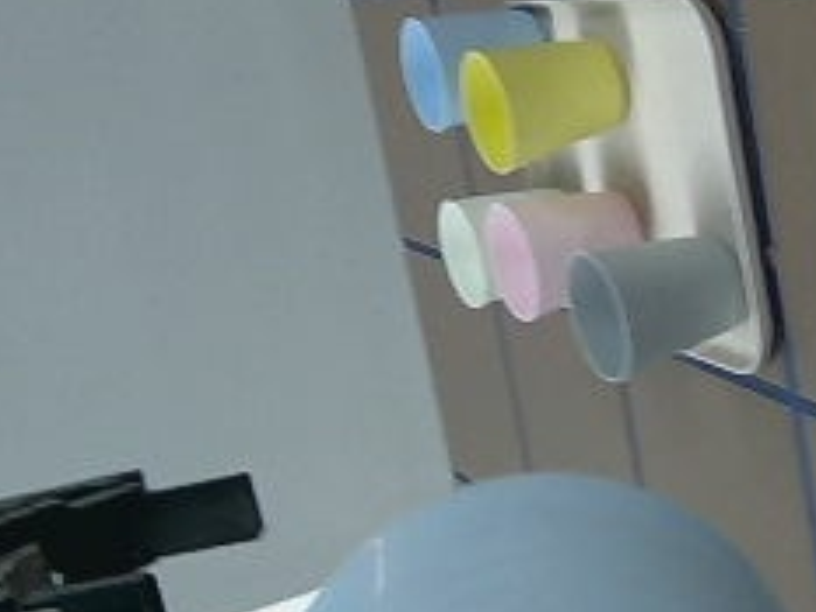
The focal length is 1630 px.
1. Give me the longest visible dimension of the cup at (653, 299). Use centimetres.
10.2cm.
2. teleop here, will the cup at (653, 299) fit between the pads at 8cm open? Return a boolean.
True
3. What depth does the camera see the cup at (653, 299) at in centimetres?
Close to 89.6cm.
